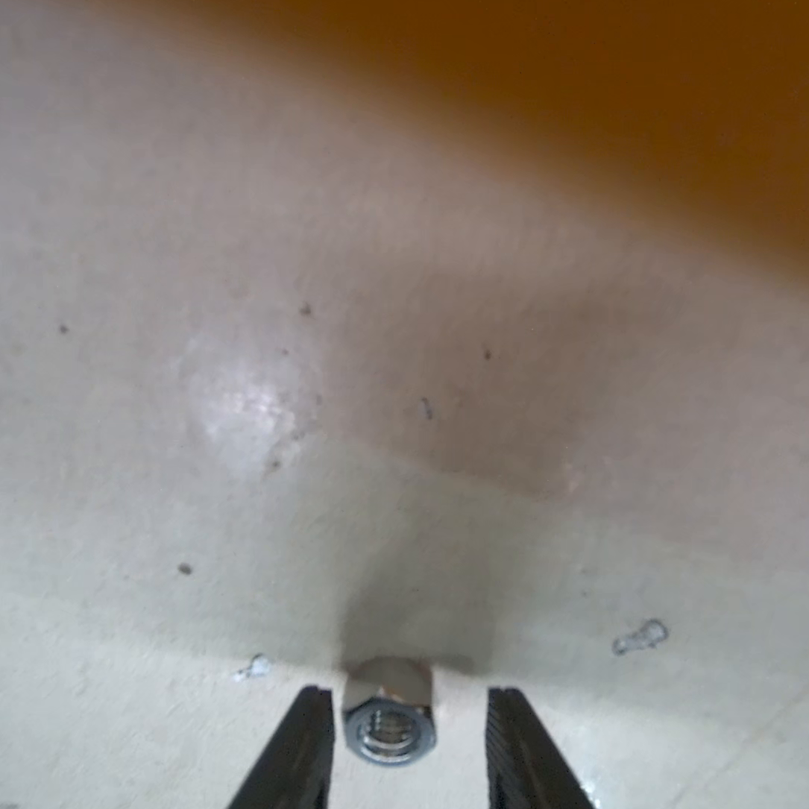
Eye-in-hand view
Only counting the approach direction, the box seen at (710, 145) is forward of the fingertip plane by 1.6cm.
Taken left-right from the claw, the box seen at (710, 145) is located 4.1cm right.
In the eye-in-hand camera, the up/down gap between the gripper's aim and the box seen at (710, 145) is 9.0cm up.
